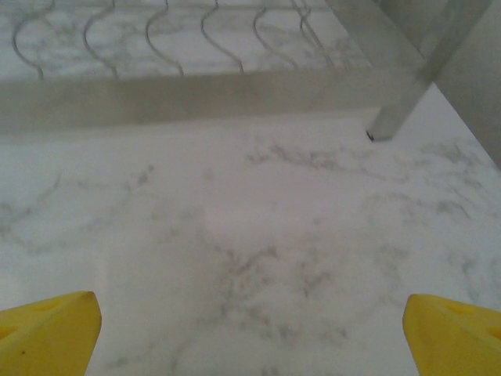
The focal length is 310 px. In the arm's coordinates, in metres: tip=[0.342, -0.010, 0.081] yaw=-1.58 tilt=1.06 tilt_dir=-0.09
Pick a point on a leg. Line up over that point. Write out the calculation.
Leg: at (395, 110)
Spot straight below the gripper: (232, 345)
Offset right in the image ≈ 0.104 m
Offset up in the image ≈ 0.145 m
Image right, in the arm's axes = (cos(yaw), sin(yaw)) = (cos(-1.58), sin(-1.58)) = (-0.009, -1.000)
Image up, in the arm's axes = (-sin(yaw), cos(yaw)) = (1.000, -0.009)
Move = offset right * image right + offset up * image up = 0.104 * (-0.009, -1.000) + 0.145 * (1.000, -0.009) = (0.144, -0.105) m
New position = tip + move = (0.342, -0.010) + (0.144, -0.105) = (0.486, -0.115) m
Length of the move = sqrt(0.144^2 + (-0.105)^2) = 0.178 m
Lined up already (within 0.02 m)? 0.178 >= 0.02, so no
